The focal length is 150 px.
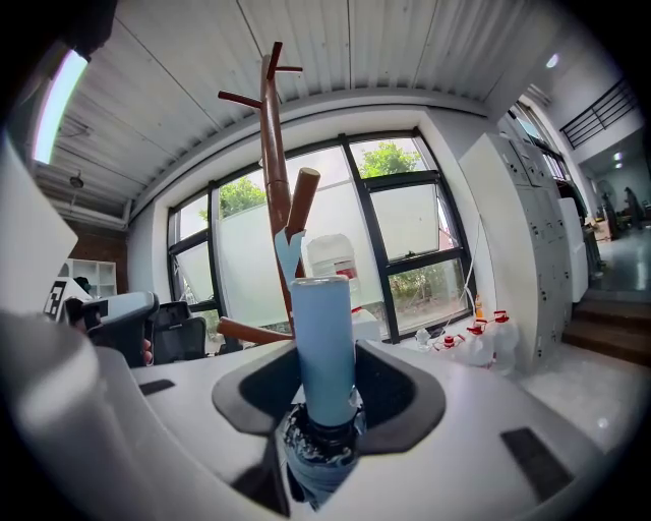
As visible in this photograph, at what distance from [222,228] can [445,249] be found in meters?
2.419

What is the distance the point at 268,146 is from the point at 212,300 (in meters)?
1.898

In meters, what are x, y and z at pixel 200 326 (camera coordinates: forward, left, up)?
(0.982, 1.020, -0.500)

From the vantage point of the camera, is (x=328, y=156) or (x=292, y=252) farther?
(x=328, y=156)

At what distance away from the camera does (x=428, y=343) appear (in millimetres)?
1041

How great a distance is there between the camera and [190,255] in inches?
64.27

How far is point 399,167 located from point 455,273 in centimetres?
128.4

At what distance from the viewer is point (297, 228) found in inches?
5.43

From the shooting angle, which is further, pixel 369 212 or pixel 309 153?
pixel 309 153

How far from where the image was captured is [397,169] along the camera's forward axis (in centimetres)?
143.4

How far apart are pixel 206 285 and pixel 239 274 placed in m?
0.553

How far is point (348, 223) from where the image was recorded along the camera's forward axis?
4.706 ft

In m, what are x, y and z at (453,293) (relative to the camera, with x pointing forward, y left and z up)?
(1.322, -1.311, -0.306)

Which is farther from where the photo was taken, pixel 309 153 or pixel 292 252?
pixel 309 153

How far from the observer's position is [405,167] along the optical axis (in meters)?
1.427

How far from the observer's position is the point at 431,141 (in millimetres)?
1216

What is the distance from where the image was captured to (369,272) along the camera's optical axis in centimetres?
138.9
